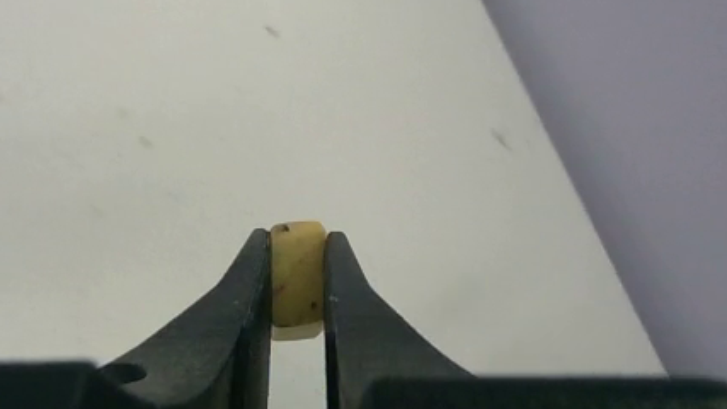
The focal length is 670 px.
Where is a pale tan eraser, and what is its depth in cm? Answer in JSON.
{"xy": [297, 244], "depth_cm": 14.0}
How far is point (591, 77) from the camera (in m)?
0.827
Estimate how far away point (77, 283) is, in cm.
43.4
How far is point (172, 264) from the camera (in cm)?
47.8
